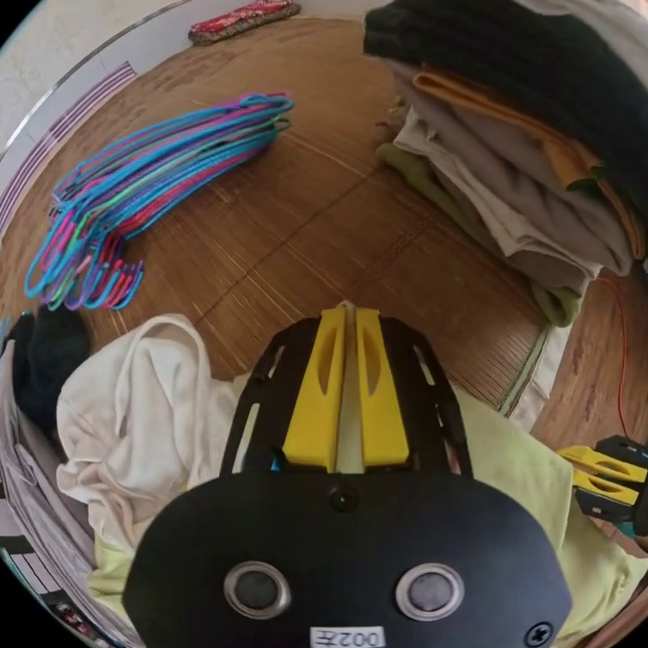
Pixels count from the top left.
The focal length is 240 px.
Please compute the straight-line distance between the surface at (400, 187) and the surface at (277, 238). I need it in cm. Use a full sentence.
A straight line from the surface at (400, 187) to the surface at (277, 238) would be 17.1 cm long.
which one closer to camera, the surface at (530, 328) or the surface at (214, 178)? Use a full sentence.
Comparing the surface at (530, 328) with the surface at (214, 178), the nearer to the camera is the surface at (530, 328).
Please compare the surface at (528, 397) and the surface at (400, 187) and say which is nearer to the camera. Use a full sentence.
Comparing the surface at (528, 397) and the surface at (400, 187), the smaller distance from the camera belongs to the surface at (528, 397).
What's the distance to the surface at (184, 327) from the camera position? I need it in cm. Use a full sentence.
The surface at (184, 327) appears at a camera distance of 19.5 cm.
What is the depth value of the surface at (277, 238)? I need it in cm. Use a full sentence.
Measured from the camera, the surface at (277, 238) is 26.9 cm away.
